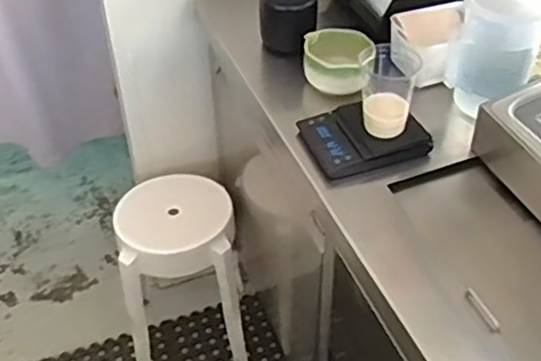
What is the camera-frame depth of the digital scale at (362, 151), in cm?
105.7
